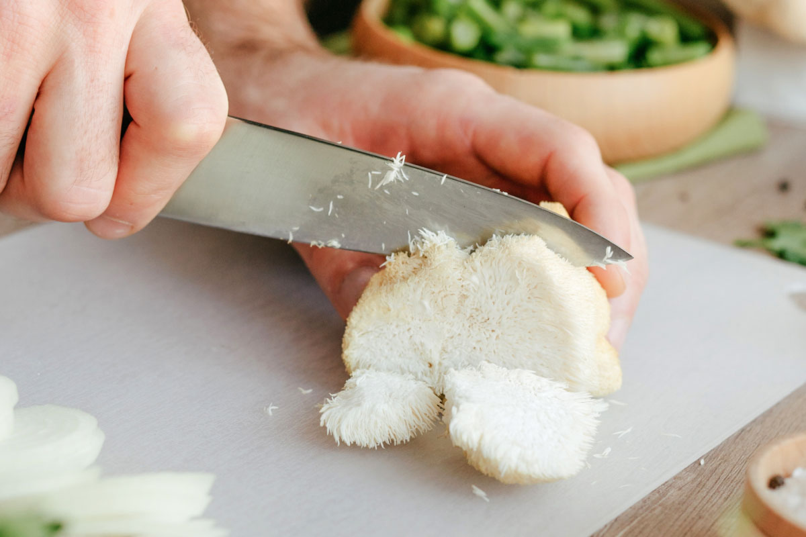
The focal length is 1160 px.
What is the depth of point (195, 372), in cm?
43.2
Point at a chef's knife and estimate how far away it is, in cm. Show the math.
Pixel: (359, 198)
Edges: (191, 176), (629, 256)
Apparent size = sqrt((629 - 191)^2 + (256 - 176)^2) = 445 px
Actual size: about 16.1 cm
Distance = focal length * actual size / apparent size = 1160 * 16.1 / 445 = 42.0 cm
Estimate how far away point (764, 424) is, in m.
0.417
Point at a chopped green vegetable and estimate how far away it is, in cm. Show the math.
Pixel: (561, 63)
Edges: (530, 60), (599, 67)
Apparent size = sqrt((599 - 530)^2 + (67 - 60)^2) = 69 px
Actual size: about 3.6 cm
Distance = focal length * actual size / apparent size = 1160 * 3.6 / 69 = 60.5 cm
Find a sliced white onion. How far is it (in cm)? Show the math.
Pixel: (133, 499)
Edges: (36, 505), (209, 493)
Apparent size = sqrt((209 - 36)^2 + (505 - 493)^2) = 173 px
Actual size: about 5.6 cm
Distance = focal length * actual size / apparent size = 1160 * 5.6 / 173 = 37.5 cm
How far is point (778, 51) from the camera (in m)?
0.685
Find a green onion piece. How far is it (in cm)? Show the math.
Pixel: (676, 53)
Edges: (646, 58), (710, 47)
Apparent size = sqrt((710 - 646)^2 + (58 - 47)^2) = 65 px
Actual size: about 3.5 cm
Distance = focal length * actual size / apparent size = 1160 * 3.5 / 65 = 62.5 cm
